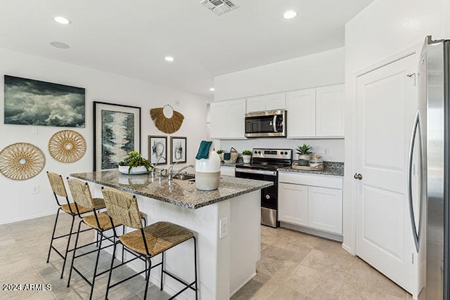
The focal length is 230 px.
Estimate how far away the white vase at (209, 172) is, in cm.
177.9
